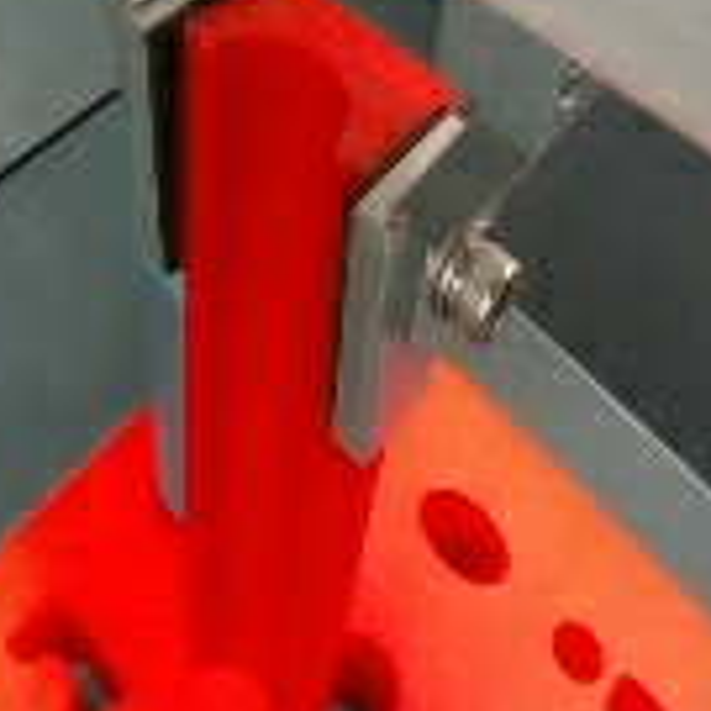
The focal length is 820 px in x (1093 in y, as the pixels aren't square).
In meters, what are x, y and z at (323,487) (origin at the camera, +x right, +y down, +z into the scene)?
(-0.007, 0.020, 0.163)

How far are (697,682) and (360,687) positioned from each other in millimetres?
125

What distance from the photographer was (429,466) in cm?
34.5

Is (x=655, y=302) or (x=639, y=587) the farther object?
(x=655, y=302)

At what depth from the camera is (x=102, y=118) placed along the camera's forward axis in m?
0.488

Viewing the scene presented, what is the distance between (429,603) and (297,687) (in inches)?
4.66

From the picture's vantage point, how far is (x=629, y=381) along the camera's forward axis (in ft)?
1.428

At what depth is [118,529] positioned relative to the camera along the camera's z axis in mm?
308

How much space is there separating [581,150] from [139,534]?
0.251 metres

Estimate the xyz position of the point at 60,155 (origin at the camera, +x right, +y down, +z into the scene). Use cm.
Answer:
(-17.1, -8.8, 46.9)

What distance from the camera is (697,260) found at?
0.400 m

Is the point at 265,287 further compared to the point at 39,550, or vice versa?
the point at 39,550

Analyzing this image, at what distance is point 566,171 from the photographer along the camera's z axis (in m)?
0.424

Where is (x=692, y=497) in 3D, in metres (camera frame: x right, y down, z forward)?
(0.162, 0.053, 0.420)

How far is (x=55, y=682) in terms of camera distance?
0.903 ft

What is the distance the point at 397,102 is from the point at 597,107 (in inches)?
11.97

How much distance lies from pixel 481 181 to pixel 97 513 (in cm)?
23.3

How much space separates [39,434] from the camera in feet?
1.243

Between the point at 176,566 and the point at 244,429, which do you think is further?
the point at 176,566

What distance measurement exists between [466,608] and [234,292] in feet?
0.642

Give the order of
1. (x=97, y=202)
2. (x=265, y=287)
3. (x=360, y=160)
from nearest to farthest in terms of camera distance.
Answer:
(x=360, y=160)
(x=265, y=287)
(x=97, y=202)

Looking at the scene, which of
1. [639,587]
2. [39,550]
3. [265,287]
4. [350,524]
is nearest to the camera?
[265,287]

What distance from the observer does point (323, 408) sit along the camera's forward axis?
15.3 centimetres
